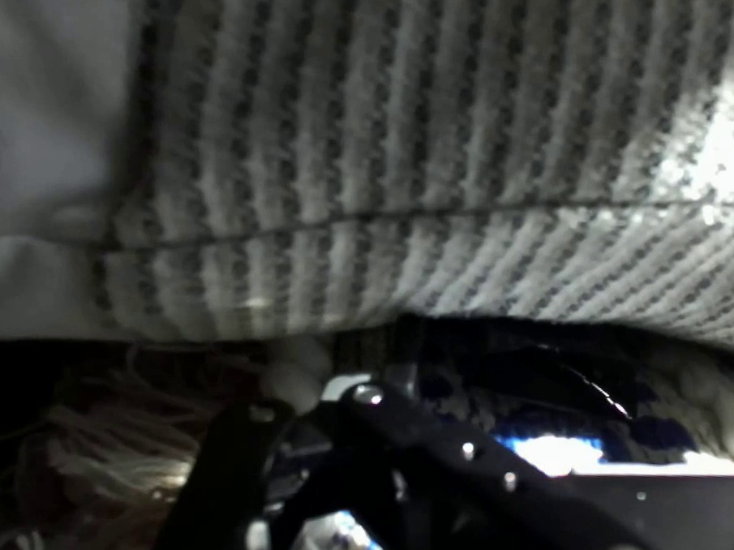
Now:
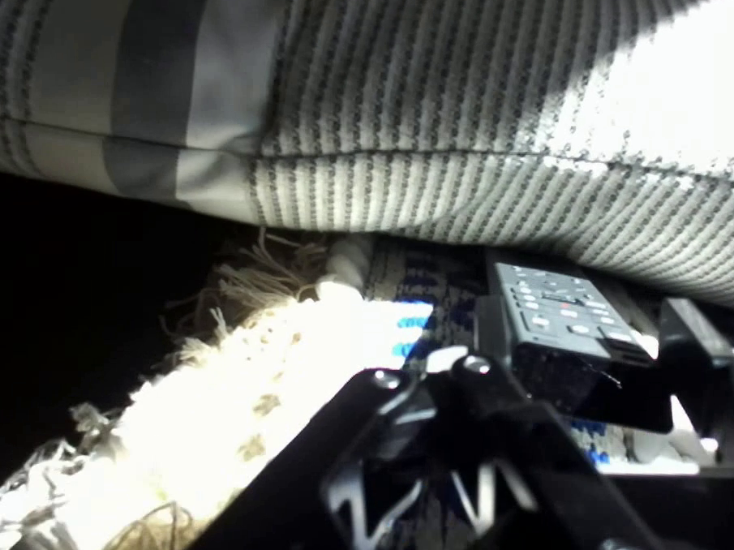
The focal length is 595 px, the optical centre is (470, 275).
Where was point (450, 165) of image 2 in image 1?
[523, 231]
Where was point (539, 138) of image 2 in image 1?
[700, 171]
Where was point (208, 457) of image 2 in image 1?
out of view
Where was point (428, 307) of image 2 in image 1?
hidden
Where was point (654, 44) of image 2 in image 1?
out of view
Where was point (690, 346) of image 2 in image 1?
on the gripper
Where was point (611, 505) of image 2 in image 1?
on the gripper
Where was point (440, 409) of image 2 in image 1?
on the gripper
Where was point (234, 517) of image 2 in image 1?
on the gripper
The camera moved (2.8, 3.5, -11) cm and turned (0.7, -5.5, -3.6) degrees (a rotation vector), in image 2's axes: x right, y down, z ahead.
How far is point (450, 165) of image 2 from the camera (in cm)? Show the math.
Match in image 1: (523, 231)
Lens distortion: small
With the camera's turn undone = (523, 231) rotated by (-0.7, 5.5, 3.6) degrees = (584, 243)
Parallax in x = 584 - 450 = 134 px
Pixels from centre = 584 - 470 = 114 px
Depth = (focal length × move right - pixels from centre × move ahead) / parallax = (595 × 2.8 - 114 × (-11)) / 134 = (1666 - (-1254)) / 134 = 2920 / 134 = 21.8 cm
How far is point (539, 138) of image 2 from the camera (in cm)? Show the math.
Match in image 1: (700, 171)
Lens distortion: small
With the camera's turn undone = (700, 171) rotated by (-0.7, 5.5, 3.6) degrees = (774, 191)
Parallax in x = 774 - 539 = 235 px
Pixels from centre = 774 - 470 = 304 px
Depth = (focal length × move right - pixels from centre × move ahead) / parallax = (595 × 2.8 - 304 × (-11)) / 235 = (1666 - (-3344)) / 235 = 5010 / 235 = 21.3 cm
